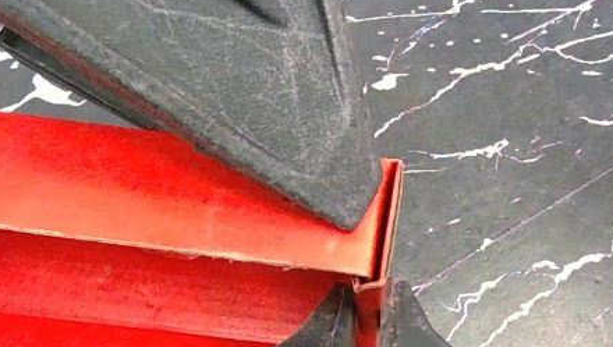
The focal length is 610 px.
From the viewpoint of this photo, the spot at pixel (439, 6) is 0.235m away.
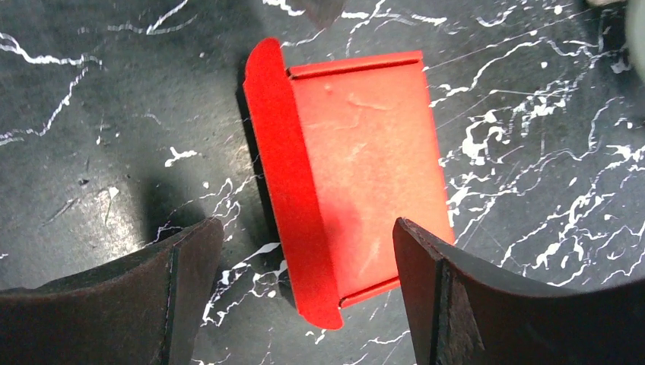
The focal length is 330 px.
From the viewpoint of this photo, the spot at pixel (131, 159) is 0.161m away.
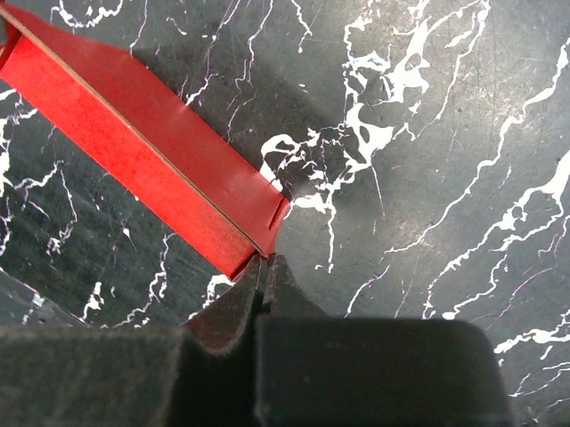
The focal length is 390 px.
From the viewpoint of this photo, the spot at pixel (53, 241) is 0.281m away.
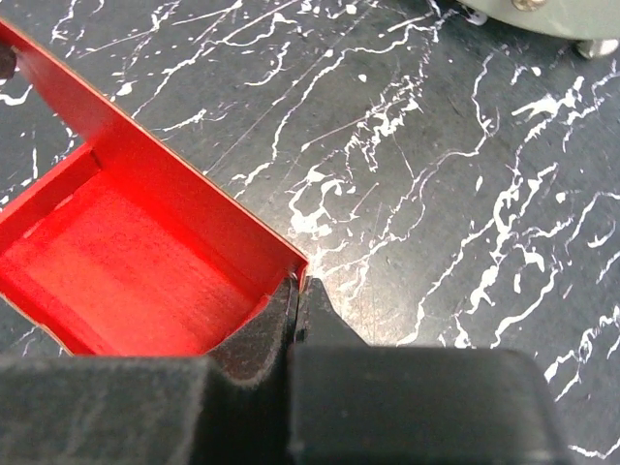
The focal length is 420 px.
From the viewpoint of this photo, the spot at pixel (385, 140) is 0.268m away.
